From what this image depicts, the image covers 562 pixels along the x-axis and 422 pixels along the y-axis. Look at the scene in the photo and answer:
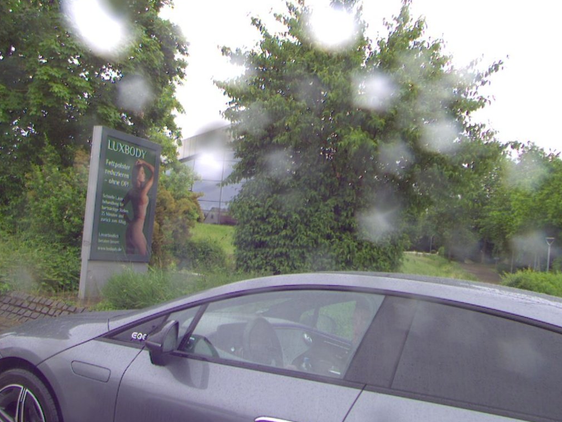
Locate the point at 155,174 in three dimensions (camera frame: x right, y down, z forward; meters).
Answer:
(-2.13, -0.60, 9.12)

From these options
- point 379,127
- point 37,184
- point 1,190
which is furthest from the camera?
point 1,190

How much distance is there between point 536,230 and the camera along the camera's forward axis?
43.2m

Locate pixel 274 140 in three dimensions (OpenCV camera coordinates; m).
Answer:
(-0.11, -0.95, 7.76)

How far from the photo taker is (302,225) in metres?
7.37

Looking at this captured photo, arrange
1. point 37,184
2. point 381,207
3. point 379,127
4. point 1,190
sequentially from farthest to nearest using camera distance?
point 1,190
point 37,184
point 381,207
point 379,127

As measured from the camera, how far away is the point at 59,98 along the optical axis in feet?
31.9

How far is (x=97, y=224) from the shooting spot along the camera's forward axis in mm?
7962

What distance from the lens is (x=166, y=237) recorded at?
390 inches

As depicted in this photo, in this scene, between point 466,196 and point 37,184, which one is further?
point 37,184

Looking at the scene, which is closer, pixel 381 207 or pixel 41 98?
pixel 381 207

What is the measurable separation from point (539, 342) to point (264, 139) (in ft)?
20.2

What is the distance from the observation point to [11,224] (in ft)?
33.8

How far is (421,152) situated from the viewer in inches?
309

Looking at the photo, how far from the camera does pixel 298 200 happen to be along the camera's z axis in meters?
7.42

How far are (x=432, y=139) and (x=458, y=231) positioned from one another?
2966 inches

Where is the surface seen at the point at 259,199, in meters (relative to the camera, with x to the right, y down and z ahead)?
(-0.31, -0.15, 7.76)

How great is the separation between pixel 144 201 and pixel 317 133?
3.27m

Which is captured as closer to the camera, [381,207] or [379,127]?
[379,127]

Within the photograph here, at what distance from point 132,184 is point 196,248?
16.2 metres

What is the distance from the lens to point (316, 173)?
7.46 metres

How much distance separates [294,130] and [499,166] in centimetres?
286

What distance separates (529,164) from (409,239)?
6939cm
